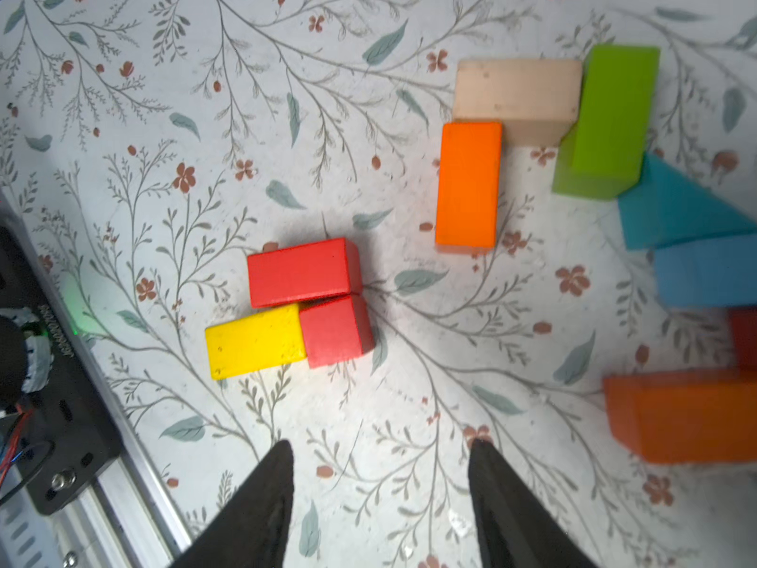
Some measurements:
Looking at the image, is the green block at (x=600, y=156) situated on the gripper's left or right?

right

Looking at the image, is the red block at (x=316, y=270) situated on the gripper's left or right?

left

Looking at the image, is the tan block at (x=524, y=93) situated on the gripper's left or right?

right

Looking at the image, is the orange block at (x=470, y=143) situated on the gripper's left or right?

right

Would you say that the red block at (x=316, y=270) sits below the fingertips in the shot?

no

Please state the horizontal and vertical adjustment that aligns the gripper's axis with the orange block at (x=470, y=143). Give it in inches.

1.6in to the right and 2.9in up

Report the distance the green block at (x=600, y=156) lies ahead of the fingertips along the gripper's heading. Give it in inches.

3.7in

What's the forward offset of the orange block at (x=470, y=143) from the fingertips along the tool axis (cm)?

10.9cm

